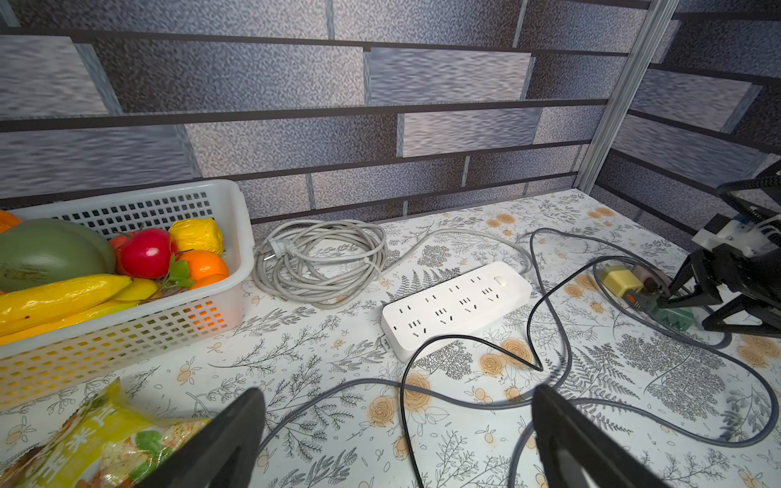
(1) Exceeds 10 cm in width: the white power strip?
Solution: no
(2) Calculate the distance from the white power strip located at (459, 306) to the yellow snack bag located at (110, 444).
Solution: 36.9 cm
(3) Of the two, the yellow snack bag located at (110, 444) and the white power strip, which is closest to the camera?
Solution: the yellow snack bag
